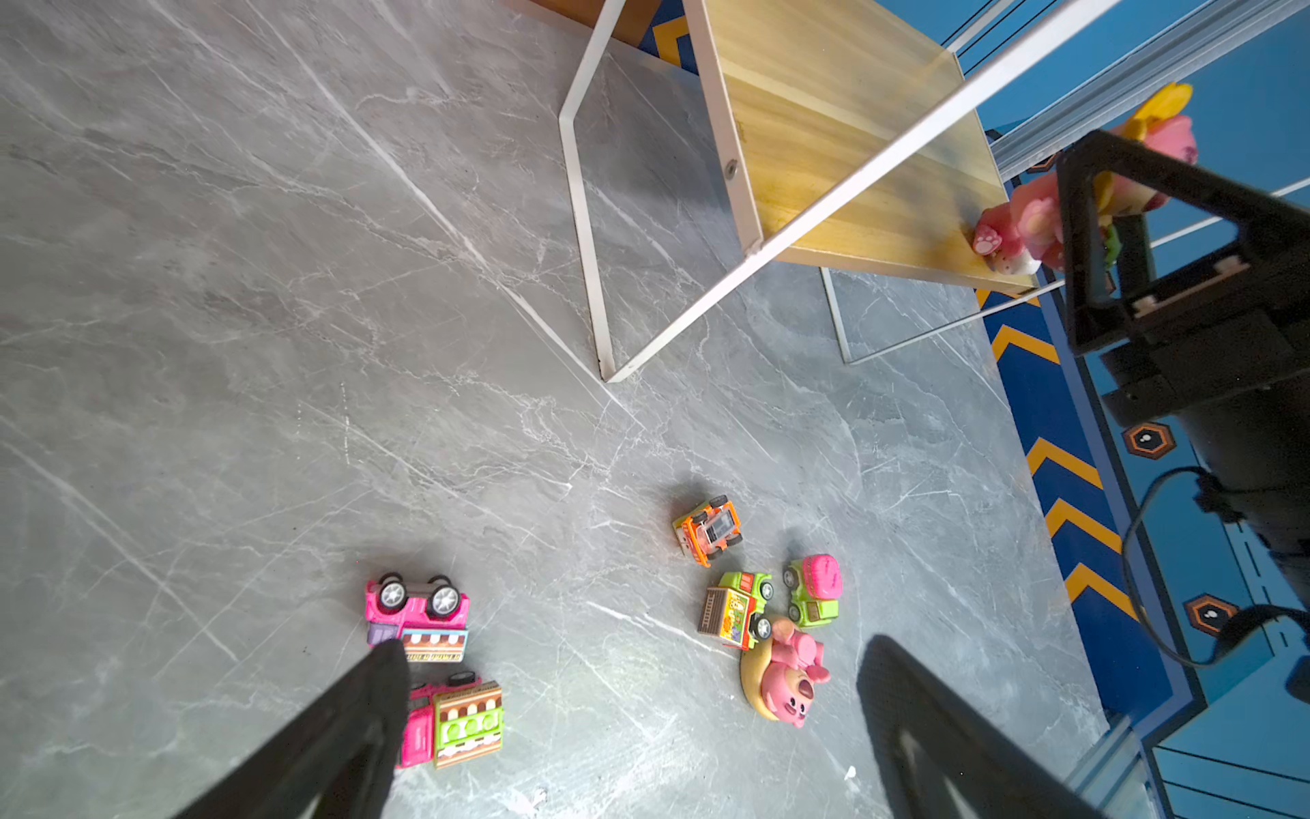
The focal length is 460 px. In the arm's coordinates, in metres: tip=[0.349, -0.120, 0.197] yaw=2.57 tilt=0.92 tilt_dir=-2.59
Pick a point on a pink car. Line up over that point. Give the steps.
Pink car: at (420, 612)
Going straight down, the gripper lands at: (472, 611)
Error right in the picture ≈ -0.023 m
Error up in the picture ≈ 0.001 m
Picture right, in the arm's axes = (cos(yaw), sin(yaw)) = (cos(2.57), sin(2.57)) = (-0.841, 0.541)
Picture up, in the arm's axes = (-sin(yaw), cos(yaw)) = (-0.541, -0.841)
Move = error right × picture right + error up × picture up = -0.023 × (-0.841, 0.541) + 0.001 × (-0.541, -0.841) = (0.019, -0.013) m
Target = tip + move = (0.349, -0.120) + (0.019, -0.013) = (0.368, -0.133) m
Length of the move = √(0.019² + (-0.013)²) = 0.023 m
Lined up already (within 0.02 m)? 0.023 ≥ 0.02, so no
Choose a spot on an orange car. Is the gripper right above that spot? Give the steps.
Orange car: at (707, 530)
Going straight down, the gripper lands at: (472, 611)
Error right in the picture ≈ 0.143 m
Error up in the picture ≈ 0.040 m
Picture right, in the arm's axes = (cos(yaw), sin(yaw)) = (cos(2.57), sin(2.57)) = (-0.841, 0.541)
Picture up, in the arm's axes = (-sin(yaw), cos(yaw)) = (-0.541, -0.841)
Move = error right × picture right + error up × picture up = 0.143 × (-0.841, 0.541) + 0.040 × (-0.541, -0.841) = (-0.142, 0.044) m
Target = tip + move = (0.349, -0.120) + (-0.142, 0.044) = (0.207, -0.076) m
Length of the move = √((-0.142)² + 0.044²) = 0.149 m
Lined up (within 0.02 m)? 0.149 ≥ 0.02, so no
